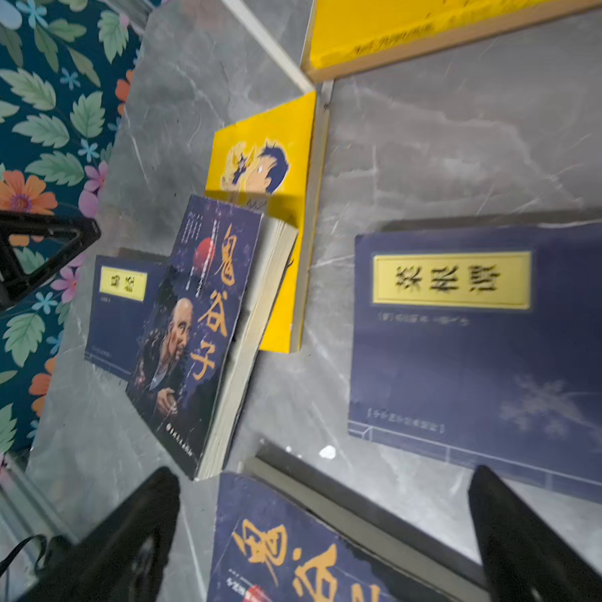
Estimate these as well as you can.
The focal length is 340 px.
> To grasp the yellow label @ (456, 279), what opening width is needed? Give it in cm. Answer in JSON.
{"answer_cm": 3.0}
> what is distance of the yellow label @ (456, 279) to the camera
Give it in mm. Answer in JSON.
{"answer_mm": 208}
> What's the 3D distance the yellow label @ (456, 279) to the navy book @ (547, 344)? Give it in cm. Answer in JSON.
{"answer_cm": 5.7}
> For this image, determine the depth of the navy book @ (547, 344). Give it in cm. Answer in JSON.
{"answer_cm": 18.2}
